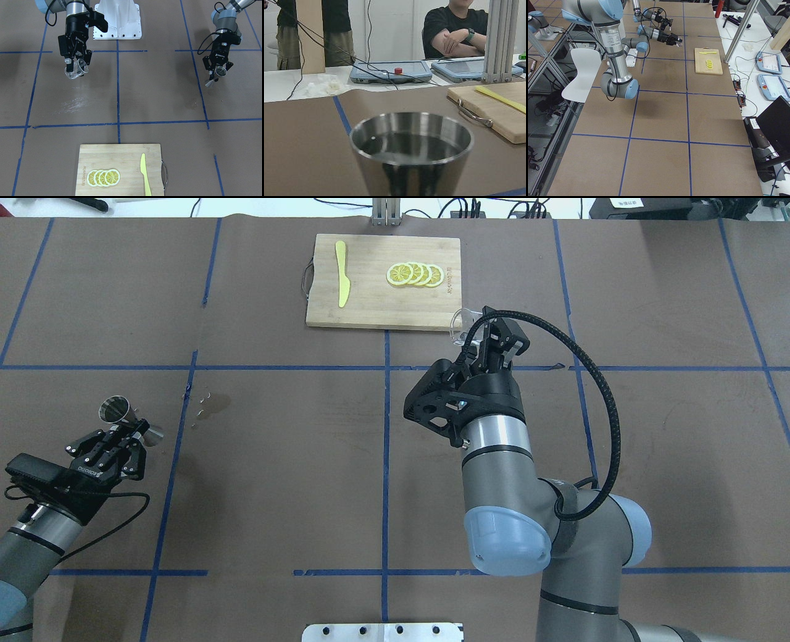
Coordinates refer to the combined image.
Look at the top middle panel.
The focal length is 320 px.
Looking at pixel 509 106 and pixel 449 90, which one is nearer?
pixel 509 106

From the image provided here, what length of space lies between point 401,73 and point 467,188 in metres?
0.781

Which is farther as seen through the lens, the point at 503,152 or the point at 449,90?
the point at 449,90

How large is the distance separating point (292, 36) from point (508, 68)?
109.7 centimetres

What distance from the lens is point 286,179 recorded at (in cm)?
39.9

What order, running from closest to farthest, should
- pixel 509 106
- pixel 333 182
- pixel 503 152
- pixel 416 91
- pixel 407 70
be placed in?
pixel 333 182, pixel 503 152, pixel 509 106, pixel 416 91, pixel 407 70

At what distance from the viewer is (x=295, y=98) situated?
0.983 meters

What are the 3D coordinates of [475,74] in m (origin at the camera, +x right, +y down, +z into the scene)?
(0.290, -0.087, 1.150)

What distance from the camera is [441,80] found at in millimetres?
1168

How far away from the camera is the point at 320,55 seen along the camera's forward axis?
123.5cm

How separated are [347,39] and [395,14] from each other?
1094 mm

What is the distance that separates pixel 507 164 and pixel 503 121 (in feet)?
0.340

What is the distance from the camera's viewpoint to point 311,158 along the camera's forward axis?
17.54 inches

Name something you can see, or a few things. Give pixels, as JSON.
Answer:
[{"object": "jigger", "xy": [410, 158]}]

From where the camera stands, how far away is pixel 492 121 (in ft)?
1.754

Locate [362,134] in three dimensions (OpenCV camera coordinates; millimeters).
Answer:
(-21, 23, 208)

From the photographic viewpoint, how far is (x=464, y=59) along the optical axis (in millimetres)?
1371

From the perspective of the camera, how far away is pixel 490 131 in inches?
20.95
